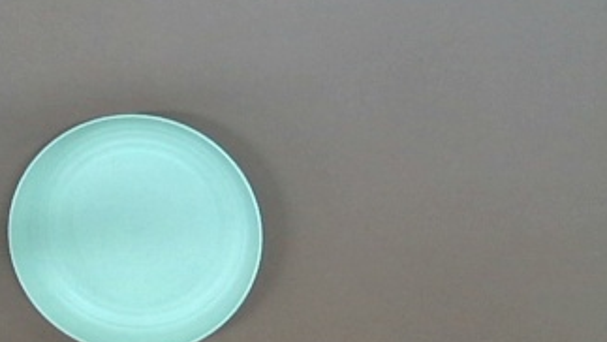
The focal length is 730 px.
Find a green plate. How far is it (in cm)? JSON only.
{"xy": [136, 235], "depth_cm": 65.8}
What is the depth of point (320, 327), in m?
0.683
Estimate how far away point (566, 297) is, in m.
0.674
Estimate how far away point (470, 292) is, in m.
0.674
